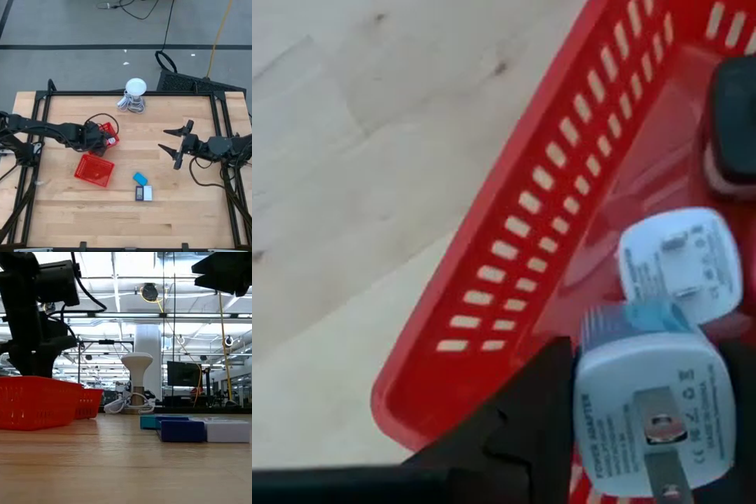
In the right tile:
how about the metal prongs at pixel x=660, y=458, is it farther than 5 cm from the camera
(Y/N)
Y

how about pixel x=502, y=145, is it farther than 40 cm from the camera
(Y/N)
N

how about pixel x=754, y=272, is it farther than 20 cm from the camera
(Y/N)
N

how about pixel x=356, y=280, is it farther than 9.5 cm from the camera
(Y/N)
Y

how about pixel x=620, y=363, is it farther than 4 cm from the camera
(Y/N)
Y

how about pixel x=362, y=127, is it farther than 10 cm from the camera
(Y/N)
Y

